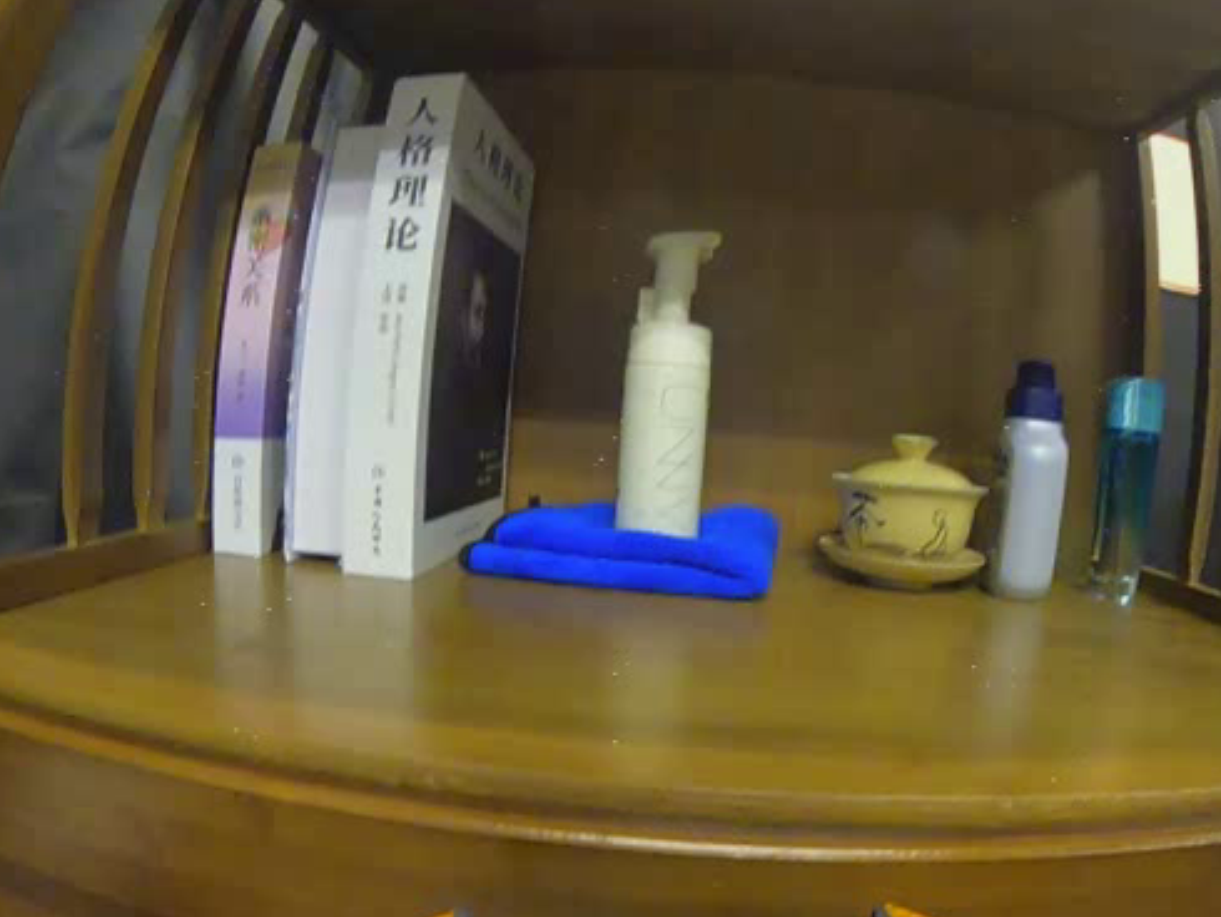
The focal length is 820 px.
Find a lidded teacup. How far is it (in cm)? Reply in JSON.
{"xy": [908, 512], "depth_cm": 38.9}
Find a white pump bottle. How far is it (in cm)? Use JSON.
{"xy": [669, 387], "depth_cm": 39.4}
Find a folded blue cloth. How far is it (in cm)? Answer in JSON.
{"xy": [629, 549], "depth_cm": 36.2}
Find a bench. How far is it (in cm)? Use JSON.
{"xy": [654, 698], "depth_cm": 22.6}
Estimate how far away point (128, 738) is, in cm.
16.7
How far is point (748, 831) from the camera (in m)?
0.17
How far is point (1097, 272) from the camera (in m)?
0.47
